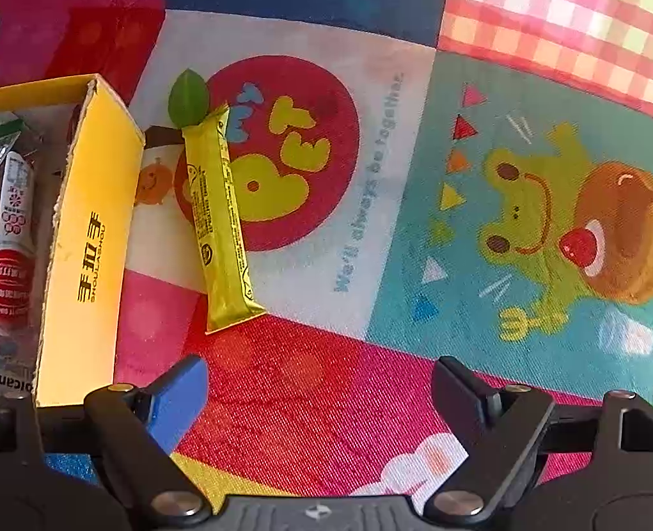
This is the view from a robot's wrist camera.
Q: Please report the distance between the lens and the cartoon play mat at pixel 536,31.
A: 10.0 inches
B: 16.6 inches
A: A
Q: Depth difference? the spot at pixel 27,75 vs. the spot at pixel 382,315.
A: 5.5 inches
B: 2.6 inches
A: B
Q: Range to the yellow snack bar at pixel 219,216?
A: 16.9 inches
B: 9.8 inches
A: B
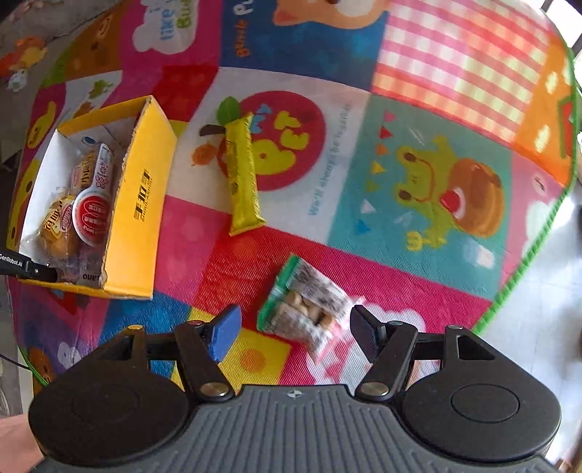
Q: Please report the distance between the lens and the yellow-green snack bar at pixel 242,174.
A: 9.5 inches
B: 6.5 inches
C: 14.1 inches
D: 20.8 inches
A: A
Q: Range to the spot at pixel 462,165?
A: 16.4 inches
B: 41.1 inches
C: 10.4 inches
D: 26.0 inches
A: C
